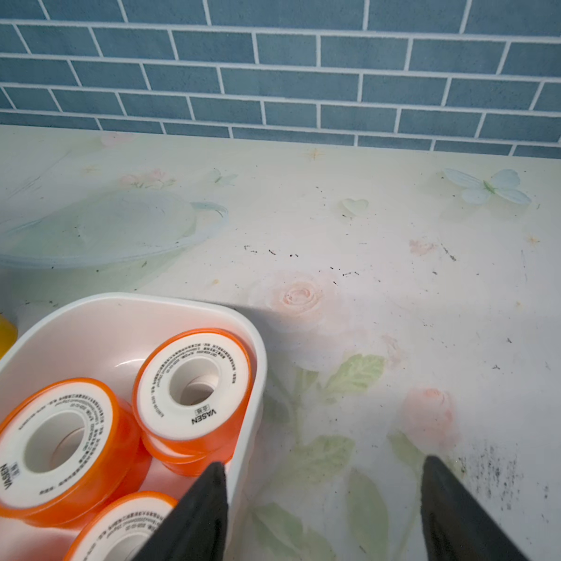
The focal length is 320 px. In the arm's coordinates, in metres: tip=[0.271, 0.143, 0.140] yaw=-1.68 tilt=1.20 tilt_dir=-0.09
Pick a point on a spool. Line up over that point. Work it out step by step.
Spool: at (41, 478)
Spot straight below the gripper: (324, 537)
Gap right in the picture: about -0.149 m
Gap up in the picture: about 0.016 m
Picture right, in the arm's axes = (cos(yaw), sin(yaw)) = (cos(-1.68), sin(-1.68)) = (-0.109, -0.994)
Picture up, in the arm's axes = (-sin(yaw), cos(yaw)) = (0.994, -0.109)
Move = gap right * picture right + gap up * picture up = -0.149 * (-0.109, -0.994) + 0.016 * (0.994, -0.109) = (0.032, 0.146) m
New position = tip + move = (0.271, 0.143) + (0.032, 0.146) = (0.303, 0.289) m
Length of the move = sqrt(0.032^2 + 0.146^2) = 0.149 m
Lined up already (within 0.02 m)? 0.149 >= 0.02, so no
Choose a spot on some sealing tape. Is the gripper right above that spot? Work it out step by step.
Sealing tape: at (194, 378)
Spot straight below the gripper: (324, 537)
Gap right in the picture: about -0.088 m
Gap up in the picture: about 0.078 m
Picture right, in the arm's axes = (cos(yaw), sin(yaw)) = (cos(-1.68), sin(-1.68)) = (-0.109, -0.994)
Picture up, in the arm's axes = (-sin(yaw), cos(yaw)) = (0.994, -0.109)
Move = gap right * picture right + gap up * picture up = -0.088 * (-0.109, -0.994) + 0.078 * (0.994, -0.109) = (0.087, 0.079) m
New position = tip + move = (0.271, 0.143) + (0.087, 0.079) = (0.358, 0.222) m
Length of the move = sqrt(0.087^2 + 0.079^2) = 0.118 m
Lined up (within 0.02 m)? 0.118 >= 0.02, so no
